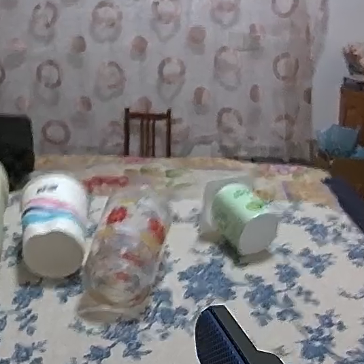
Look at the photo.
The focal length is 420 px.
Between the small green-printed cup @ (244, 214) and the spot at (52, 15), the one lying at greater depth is the spot at (52, 15).
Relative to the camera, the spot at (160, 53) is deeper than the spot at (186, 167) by 0.58 metres.
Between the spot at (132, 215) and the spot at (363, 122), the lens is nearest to the spot at (132, 215).
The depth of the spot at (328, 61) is 2.13 metres.
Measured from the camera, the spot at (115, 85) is 2.09 metres away.
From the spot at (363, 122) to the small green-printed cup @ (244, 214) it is 1.85 metres.
